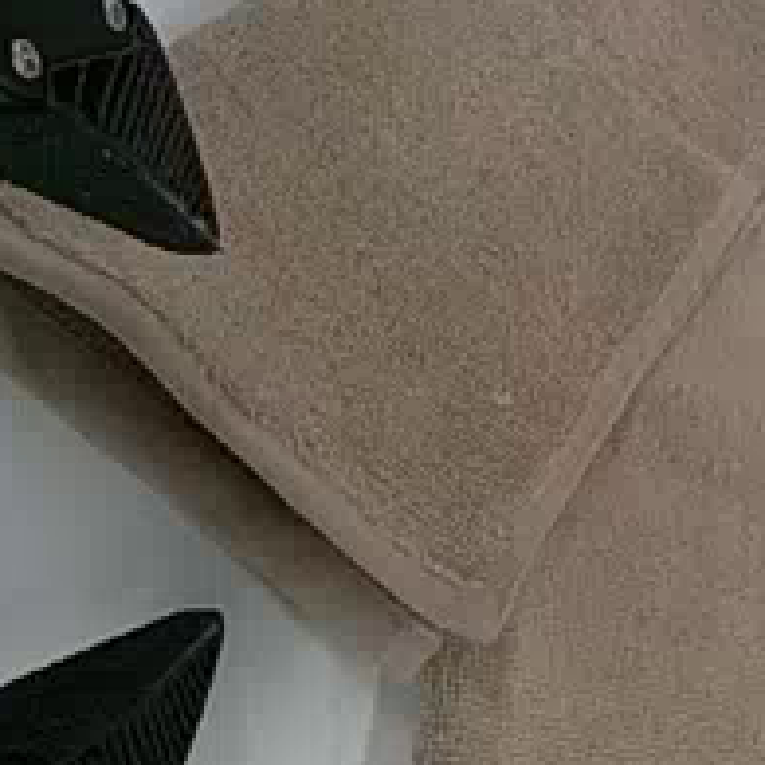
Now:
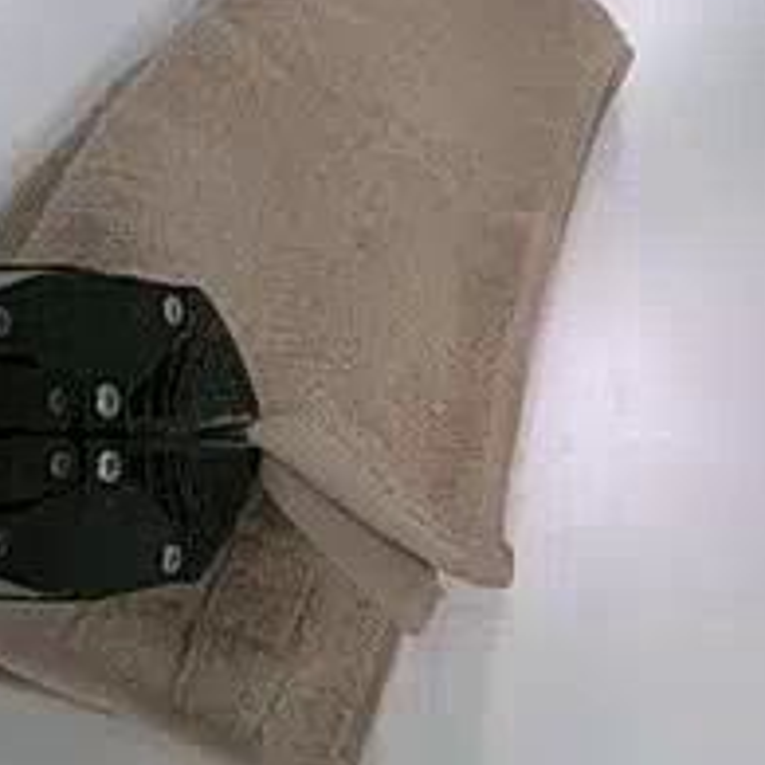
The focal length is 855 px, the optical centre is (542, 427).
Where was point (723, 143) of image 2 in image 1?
out of view
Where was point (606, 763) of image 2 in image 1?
out of view
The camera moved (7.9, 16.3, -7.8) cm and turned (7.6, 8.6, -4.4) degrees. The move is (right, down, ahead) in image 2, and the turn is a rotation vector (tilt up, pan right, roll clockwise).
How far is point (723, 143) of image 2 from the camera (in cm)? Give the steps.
In image 1: out of view, so can't triangulate
Depth ~ 53.4 cm
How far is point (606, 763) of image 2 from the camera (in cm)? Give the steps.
In image 1: out of view, so can't triangulate
Depth ~ 30.6 cm
